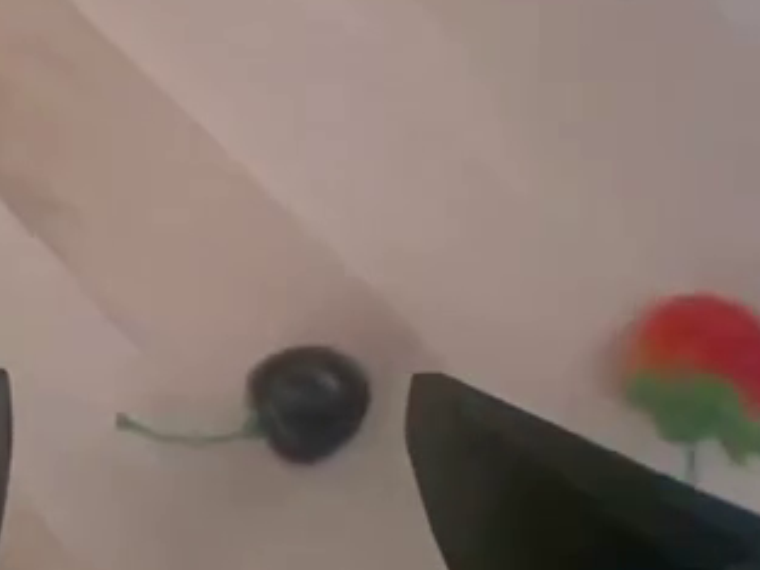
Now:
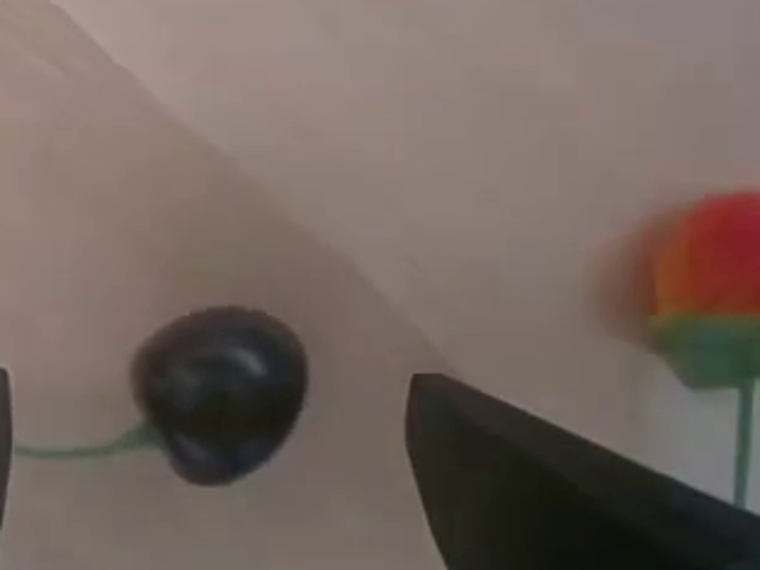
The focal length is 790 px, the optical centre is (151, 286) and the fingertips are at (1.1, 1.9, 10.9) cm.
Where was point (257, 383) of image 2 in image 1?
[333, 395]
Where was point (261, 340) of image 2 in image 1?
[338, 367]
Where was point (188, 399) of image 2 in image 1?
[285, 404]
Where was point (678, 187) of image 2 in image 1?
[654, 292]
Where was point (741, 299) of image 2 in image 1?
[695, 371]
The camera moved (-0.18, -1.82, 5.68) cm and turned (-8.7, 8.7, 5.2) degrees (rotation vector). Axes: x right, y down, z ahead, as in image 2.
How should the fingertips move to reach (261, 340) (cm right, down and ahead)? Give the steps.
In image 1: (338, 367)
Lens distortion: small
Without the rotation = (338, 367) rotated by (8.7, -8.7, -5.2) degrees = (215, 235)
Shift in y = 235 − 340 = -105 px
Pixels from centre = 235 − 286 = -51 px
Depth = (focal length × move down − pixels from centre × move ahead) ÷ shift = (790 × (-1.82) − (-51) × 5.68) ÷ (-105) = (-1437.8 − (-289.68)) ÷ (-105) = -1148.12 ÷ (-105) = 10.9 cm
Right of the camera = (x − centre x) × depth ÷ focal length = (261 − 151) × 10.9 ÷ 790 = 1.5 cm
Down from the camera = (y − centre y) × depth ÷ focal length = (340 − 286) × 10.9 ÷ 790 = 0.7 cm
Offset = (right, down, depth) − fingertips = (1.5, 0.7, 10.9) − (1.1, 1.9, 10.9) = (0.4, -1.2, 0.0) cm
Between the fingers? yes
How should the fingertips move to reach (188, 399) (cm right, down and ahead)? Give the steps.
In image 1: (285, 404)
Lens distortion: small
Without the rotation = (285, 404) rotated by (8.7, -8.7, -5.2) degrees = (167, 275)
Shift in y = 275 − 399 = -124 px
Pixels from centre = 275 − 286 = -11 px
Depth = (focal length × move down − pixels from centre × move ahead) ÷ shift = (790 × (-1.82) − (-11) × 5.68) ÷ (-124) = (-1437.8 − (-62.48)) ÷ (-124) = -1375.32 ÷ (-124) = 11.1 cm
Right of the camera = (x − centre x) × depth ÷ focal length = (188 − 151) × 11.1 ÷ 790 = 0.5 cm
Down from the camera = (y − centre y) × depth ÷ focal length = (399 − 286) × 11.1 ÷ 790 = 1.6 cm
Offset = (right, down, depth) − fingertips = (0.5, 1.6, 11.1) − (1.1, 1.9, 10.9) = (-0.6, -0.3, 0.2) cm
Between the fingers? yes
